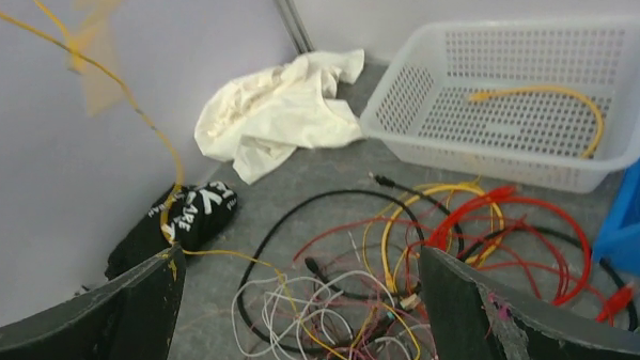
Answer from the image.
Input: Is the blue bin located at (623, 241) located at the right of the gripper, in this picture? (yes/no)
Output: yes
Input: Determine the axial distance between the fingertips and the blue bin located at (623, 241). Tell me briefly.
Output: The axial distance from the jaws to the blue bin located at (623, 241) is 6 in.
